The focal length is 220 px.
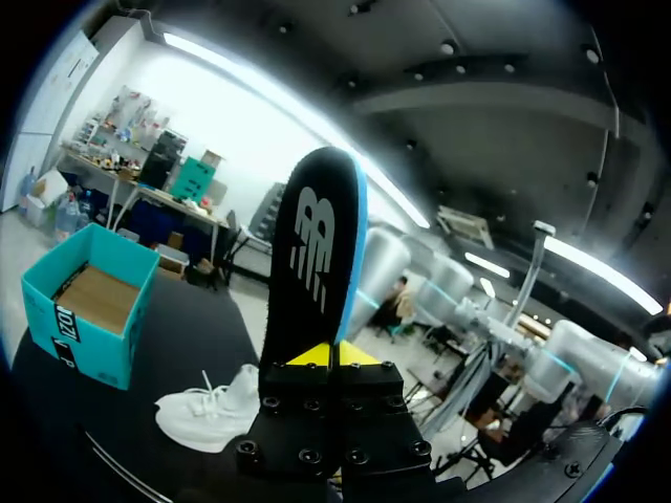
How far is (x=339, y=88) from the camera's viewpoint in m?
2.60

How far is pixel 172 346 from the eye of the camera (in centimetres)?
43.7

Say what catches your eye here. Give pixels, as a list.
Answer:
- blue insole (316,252)

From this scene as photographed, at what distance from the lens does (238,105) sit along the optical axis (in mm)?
2304

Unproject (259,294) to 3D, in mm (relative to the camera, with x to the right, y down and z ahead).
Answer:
(-1080, 532, 2954)

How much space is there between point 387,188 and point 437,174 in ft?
3.65

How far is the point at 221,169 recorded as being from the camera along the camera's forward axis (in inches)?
99.39

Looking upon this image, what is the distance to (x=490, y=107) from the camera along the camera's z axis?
5.367 feet

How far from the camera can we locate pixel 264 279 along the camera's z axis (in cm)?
343.6

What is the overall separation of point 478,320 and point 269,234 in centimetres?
256.6

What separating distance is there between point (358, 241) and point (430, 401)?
3.01 metres

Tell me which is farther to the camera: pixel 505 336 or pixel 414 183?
pixel 414 183

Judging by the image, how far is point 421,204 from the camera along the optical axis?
444.4 centimetres

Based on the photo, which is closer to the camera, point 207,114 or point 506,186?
point 207,114

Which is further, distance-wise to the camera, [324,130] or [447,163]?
[447,163]

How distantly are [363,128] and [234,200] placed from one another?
7.589ft

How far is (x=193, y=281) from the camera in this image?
6.716 ft

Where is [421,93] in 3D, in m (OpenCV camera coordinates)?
(0.881, -1.683, 1.697)
